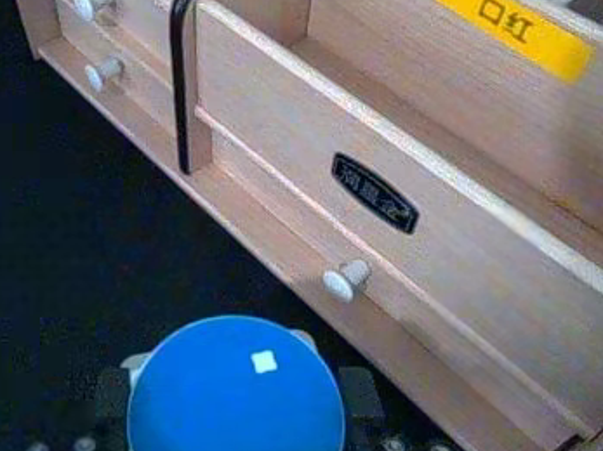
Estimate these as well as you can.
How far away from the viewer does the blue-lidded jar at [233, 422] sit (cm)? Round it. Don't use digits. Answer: fifteen centimetres
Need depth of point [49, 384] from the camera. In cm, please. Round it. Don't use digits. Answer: twenty-two centimetres
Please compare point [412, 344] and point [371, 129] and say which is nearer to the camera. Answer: point [371, 129]
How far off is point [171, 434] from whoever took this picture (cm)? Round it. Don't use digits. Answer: fifteen centimetres
